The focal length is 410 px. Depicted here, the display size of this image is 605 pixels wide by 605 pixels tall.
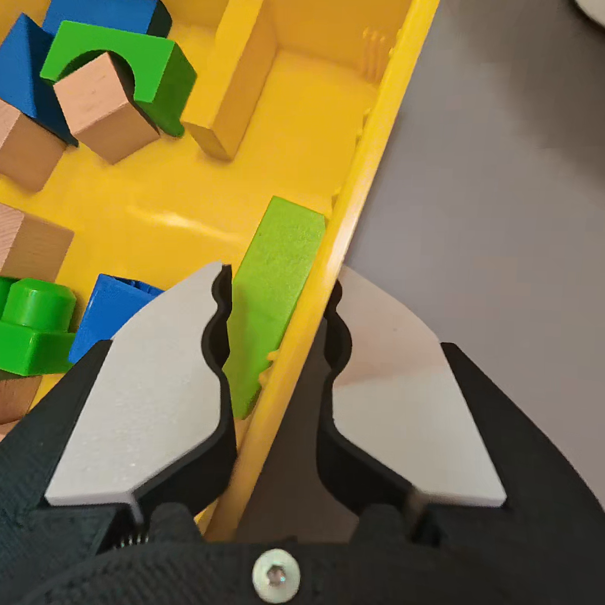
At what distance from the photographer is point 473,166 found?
199mm

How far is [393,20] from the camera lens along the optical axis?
153 mm

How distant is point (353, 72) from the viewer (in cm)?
18.5

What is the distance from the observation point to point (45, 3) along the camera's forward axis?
188mm

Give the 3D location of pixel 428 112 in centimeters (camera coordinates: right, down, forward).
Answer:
(6.1, -9.3, 20.2)

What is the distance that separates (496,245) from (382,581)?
0.178 meters

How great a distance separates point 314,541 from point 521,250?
0.167 meters

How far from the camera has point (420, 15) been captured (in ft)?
0.294

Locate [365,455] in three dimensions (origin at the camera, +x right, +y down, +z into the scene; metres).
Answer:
(0.010, 0.026, 0.070)

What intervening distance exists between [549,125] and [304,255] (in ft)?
0.450

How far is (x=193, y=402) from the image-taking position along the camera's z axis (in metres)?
0.077

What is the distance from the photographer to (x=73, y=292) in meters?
0.190

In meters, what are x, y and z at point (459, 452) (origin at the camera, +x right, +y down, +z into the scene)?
(0.026, 0.025, 0.071)

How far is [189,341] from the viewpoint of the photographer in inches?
3.61

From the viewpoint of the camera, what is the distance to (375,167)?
0.089 metres
